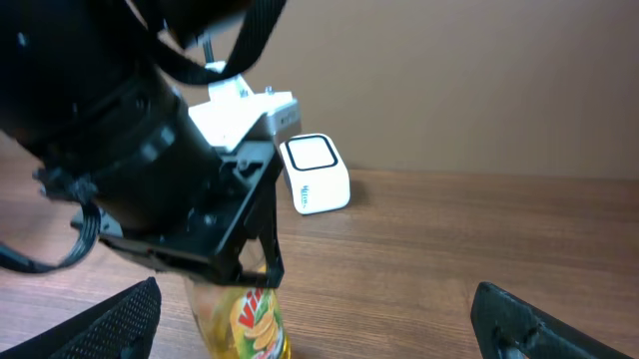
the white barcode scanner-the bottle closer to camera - The bottle
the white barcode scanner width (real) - 9.2 centimeters
